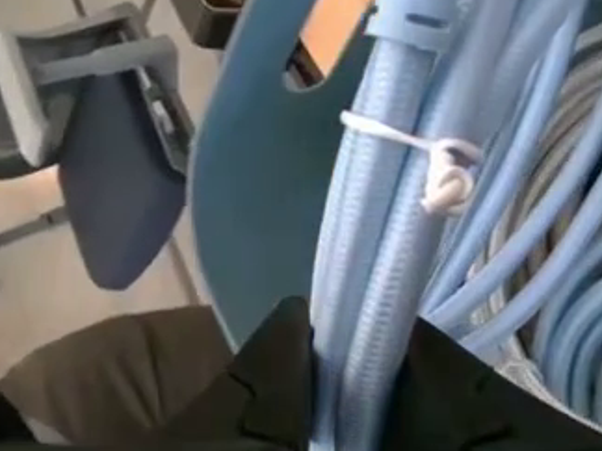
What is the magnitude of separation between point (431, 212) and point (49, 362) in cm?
80.3

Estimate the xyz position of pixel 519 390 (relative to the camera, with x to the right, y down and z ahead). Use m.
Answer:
(0.025, 0.019, 0.070)

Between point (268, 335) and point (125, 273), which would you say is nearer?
point (268, 335)

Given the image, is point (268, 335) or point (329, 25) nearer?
point (268, 335)

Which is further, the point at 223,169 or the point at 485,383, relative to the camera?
the point at 223,169

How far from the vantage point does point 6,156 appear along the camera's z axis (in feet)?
4.922

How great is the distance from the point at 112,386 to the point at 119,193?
2.047 ft

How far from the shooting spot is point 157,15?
7.595 feet

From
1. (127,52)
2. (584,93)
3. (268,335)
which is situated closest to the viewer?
(268,335)

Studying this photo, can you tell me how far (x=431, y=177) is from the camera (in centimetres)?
7.5

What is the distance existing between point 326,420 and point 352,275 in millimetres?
22

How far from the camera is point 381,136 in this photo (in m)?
0.074

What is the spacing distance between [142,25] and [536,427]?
143.3 centimetres

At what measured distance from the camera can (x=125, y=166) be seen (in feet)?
4.119

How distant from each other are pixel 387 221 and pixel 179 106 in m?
1.331

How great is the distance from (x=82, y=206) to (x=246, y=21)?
1.404 m

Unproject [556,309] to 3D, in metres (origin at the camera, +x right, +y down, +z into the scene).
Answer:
(0.079, 0.026, 0.191)

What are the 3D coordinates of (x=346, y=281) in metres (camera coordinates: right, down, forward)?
(0.006, 0.007, 0.080)

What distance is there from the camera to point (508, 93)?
7.6cm

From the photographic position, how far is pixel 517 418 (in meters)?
0.063

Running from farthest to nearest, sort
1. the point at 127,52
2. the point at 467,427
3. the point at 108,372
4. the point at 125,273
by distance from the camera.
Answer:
1. the point at 125,273
2. the point at 127,52
3. the point at 108,372
4. the point at 467,427

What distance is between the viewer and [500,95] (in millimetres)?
75

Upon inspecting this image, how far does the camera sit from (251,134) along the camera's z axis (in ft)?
0.670
